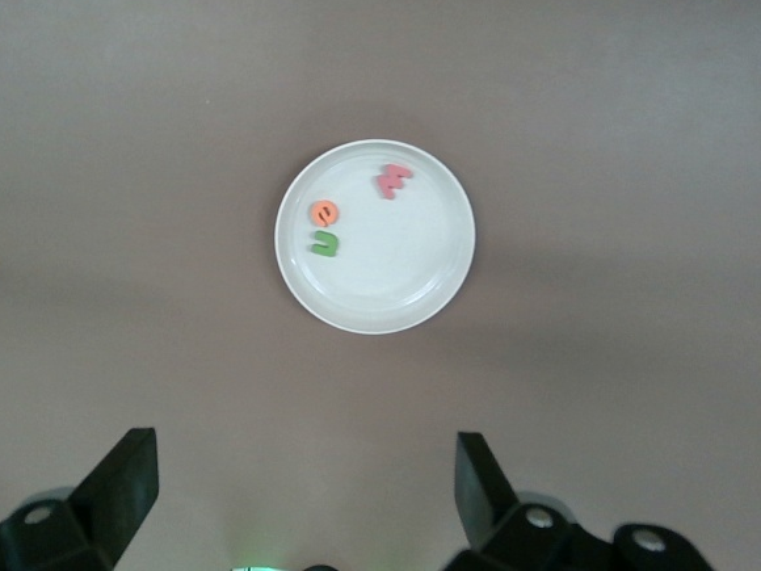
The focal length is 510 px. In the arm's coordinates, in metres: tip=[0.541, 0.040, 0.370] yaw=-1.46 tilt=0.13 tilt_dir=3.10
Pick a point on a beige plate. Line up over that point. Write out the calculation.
Beige plate: pixel (399, 277)
Going straight down, the gripper lands at: (336, 230)
Gap right in the picture ≈ 0.065 m
Gap up in the picture ≈ -0.050 m
Picture right, in the arm's axes = (cos(yaw), sin(yaw)) = (cos(-1.46), sin(-1.46)) = (0.111, -0.994)
Picture up, in the arm's axes = (-sin(yaw), cos(yaw)) = (0.994, 0.111)
Move = gap right × picture right + gap up × picture up = 0.065 × (0.111, -0.994) + (-0.050) × (0.994, 0.111) = (-0.042, -0.070) m
Target = tip + move = (0.541, 0.040) + (-0.042, -0.070) = (0.499, -0.030) m
Distance to move = √((-0.042)² + (-0.070)²) = 0.082 m
Lined up before moving (within 0.02 m)? 0.082 ≥ 0.02, so no
